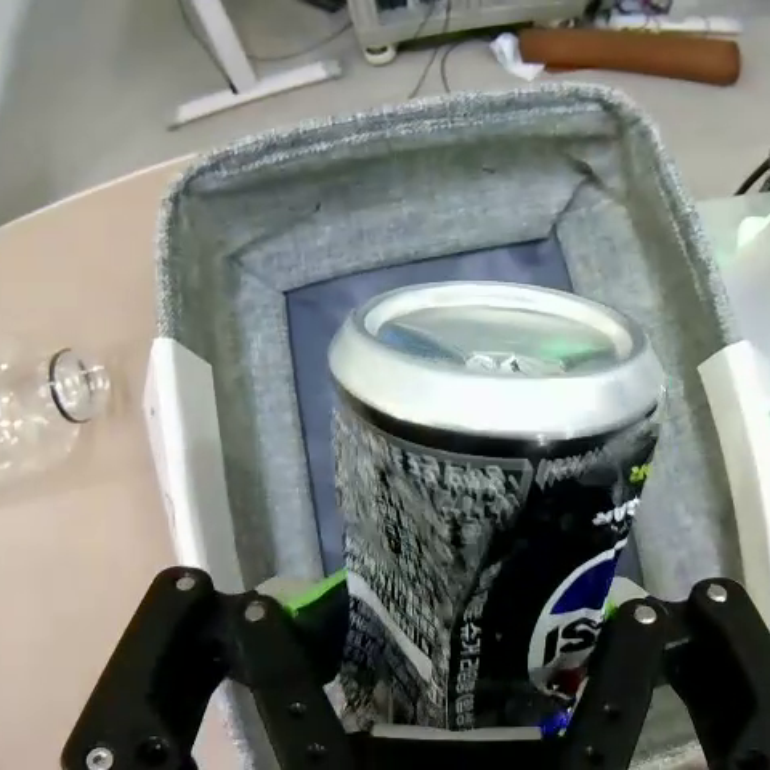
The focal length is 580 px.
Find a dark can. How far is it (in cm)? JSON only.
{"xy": [496, 421], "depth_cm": 7.8}
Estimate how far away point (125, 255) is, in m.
0.339
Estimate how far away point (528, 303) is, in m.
0.108
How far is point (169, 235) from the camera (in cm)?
21.9
